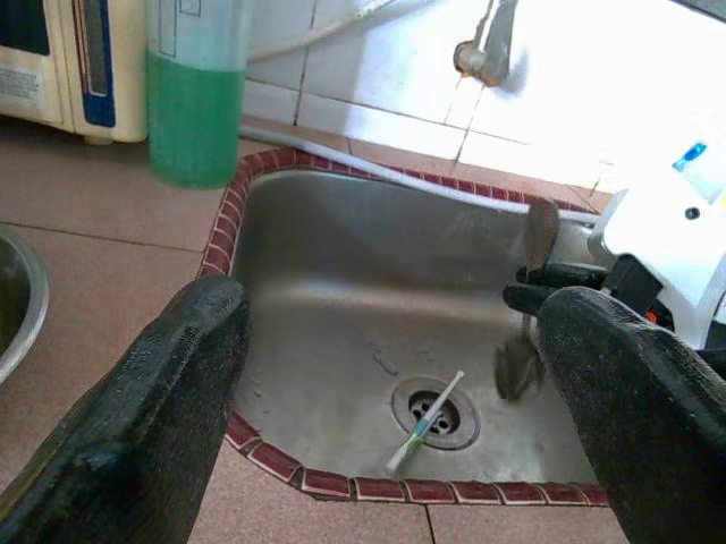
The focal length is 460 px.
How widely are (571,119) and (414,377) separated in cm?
35.9

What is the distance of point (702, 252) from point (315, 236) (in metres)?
0.333

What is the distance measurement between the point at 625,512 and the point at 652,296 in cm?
14.1

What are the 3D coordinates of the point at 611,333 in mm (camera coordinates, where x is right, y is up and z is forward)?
(43, -10, 78)

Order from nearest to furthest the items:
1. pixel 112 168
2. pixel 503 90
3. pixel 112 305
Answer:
pixel 112 305 → pixel 112 168 → pixel 503 90

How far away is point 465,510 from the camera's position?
172 millimetres

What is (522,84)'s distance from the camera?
1.649 feet

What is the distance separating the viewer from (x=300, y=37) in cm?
43.7

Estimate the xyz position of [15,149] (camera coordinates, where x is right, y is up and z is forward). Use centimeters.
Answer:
(-23.1, 8.3, 29.5)

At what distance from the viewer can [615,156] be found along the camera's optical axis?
57.3 centimetres

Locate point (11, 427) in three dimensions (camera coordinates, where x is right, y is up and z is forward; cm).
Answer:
(-11.9, -5.2, 15.1)

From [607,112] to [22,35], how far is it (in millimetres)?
565

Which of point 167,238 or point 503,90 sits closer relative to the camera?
point 167,238

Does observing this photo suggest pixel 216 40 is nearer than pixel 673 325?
No

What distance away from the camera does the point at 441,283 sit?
0.523 meters

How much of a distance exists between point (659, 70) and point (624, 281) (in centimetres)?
47.0

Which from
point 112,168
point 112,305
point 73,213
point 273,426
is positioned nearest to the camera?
point 112,305

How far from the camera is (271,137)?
421 mm

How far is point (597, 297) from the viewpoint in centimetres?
8.9

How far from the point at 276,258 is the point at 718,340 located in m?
0.347

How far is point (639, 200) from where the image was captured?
18.7 cm

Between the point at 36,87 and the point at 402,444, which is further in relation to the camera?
the point at 402,444

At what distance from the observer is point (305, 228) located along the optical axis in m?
0.446
